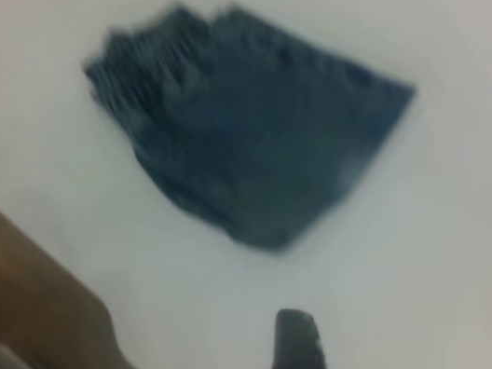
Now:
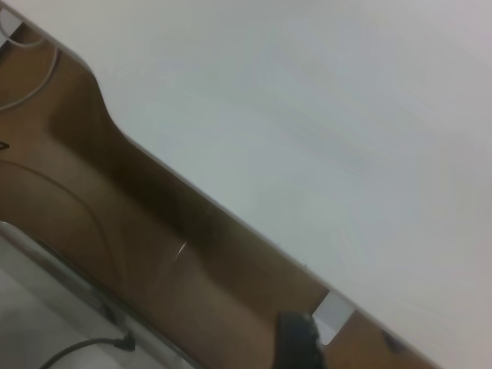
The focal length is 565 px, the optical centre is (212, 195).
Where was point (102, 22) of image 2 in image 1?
[129, 284]
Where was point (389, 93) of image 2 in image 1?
[331, 358]
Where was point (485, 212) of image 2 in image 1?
out of view
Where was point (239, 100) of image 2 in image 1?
[224, 353]
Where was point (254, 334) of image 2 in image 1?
out of view
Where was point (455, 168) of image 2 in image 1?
out of view
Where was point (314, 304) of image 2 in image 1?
out of view
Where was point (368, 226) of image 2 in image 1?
out of view
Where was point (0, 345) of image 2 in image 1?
out of view
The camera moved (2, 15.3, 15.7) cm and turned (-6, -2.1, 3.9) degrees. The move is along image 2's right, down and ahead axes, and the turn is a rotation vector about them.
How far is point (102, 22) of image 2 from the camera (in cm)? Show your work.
In image 1: (129, 284)
Lens distortion: small
Without the rotation = (129, 284) rotated by (6, 2.1, -3.9) degrees = (155, 229)
Parallax in y = 229 - 22 = 207 px
Pixels from centre = 229 - 195 = 34 px
Depth = (focal length × move down - pixels from centre × move ahead) / parallax = (565 × 15.3 - 34 × 15.7) / 207 = (8644.5 - 533.8) / 207 = 8110.7 / 207 = 39.2 cm
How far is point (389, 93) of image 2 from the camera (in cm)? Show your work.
In image 1: (331, 358)
Lens distortion: small
Without the rotation = (331, 358) rotated by (6, 2.1, -3.9) degrees = (358, 288)
Parallax in y = 288 - 93 = 195 px
Pixels from centre = 288 - 195 = 93 px
Depth = (focal length × move down - pixels from centre × move ahead) / parallax = (565 × 15.3 - 93 × 15.7) / 195 = (8644.5 - 1460.1) / 195 = 7184.4 / 195 = 36.8 cm
